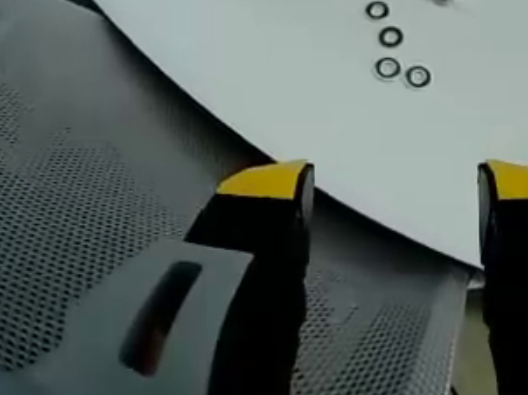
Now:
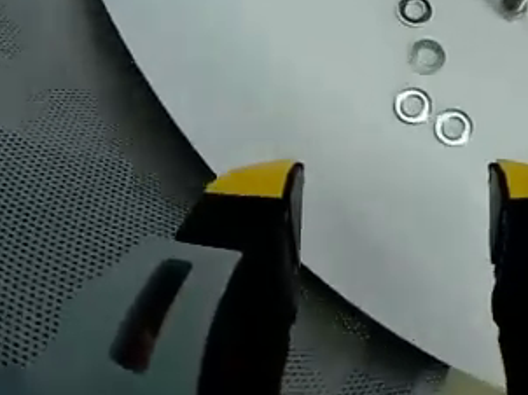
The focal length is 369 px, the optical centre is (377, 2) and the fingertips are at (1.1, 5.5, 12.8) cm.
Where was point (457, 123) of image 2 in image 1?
[419, 75]
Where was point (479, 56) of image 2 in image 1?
[427, 31]
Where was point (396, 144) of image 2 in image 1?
[376, 96]
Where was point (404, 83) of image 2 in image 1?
[377, 55]
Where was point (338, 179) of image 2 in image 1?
[338, 129]
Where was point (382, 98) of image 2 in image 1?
[363, 68]
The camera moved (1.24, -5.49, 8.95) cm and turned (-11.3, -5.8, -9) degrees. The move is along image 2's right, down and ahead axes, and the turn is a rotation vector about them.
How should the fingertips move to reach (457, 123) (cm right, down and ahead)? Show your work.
Same point in image 1: (419, 75)
Lens distortion: small
With the camera's turn undone = (419, 75) rotated by (11.3, 5.8, 9) degrees = (450, 11)
Disparity in y = 11 - 123 = -112 px
Pixels from centre = 11 - 2 = 9 px
Depth = (focal length * move down - pixels from centre * move ahead) / disparity = (369 * (-5.49) - 9 * 8.95) / (-112) = (-2025.81 - 80.55) / (-112) = -2106.36 / (-112) = 18.8 cm
Right of the camera: about 4.3 cm
Down from the camera: about 6.5 cm
From the fingertips = (right, down, depth) - fingertips = (4.3, 6.5, 18.8) - (1.1, 5.5, 12.8) = (3.2, 1.0, 6.0) cm
Would closing now pinch that exact spot? no
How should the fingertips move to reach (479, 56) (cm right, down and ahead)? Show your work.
Same point in image 1: (427, 31)
Lens distortion: small
With the camera's turn undone = (427, 31) rotated by (11.3, 5.8, 9) degrees = (466, -31)
Disparity in y = -31 - 56 = -87 px
Pixels from centre = -31 - 2 = -33 px
Depth = (focal length * move down - pixels from centre * move ahead) / disparity = (369 * (-5.49) - (-33) * 8.95) / (-87) = (-2025.81 - (-295.35)) / (-87) = -1730.46 / (-87) = 19.9 cm
Right of the camera: about 5.7 cm
Down from the camera: about 3.0 cm
From the fingertips = (right, down, depth) - fingertips = (5.7, 3.0, 19.9) - (1.1, 5.5, 12.8) = (4.6, -2.5, 7.1) cm
Would closing now pinch that exact spot? no
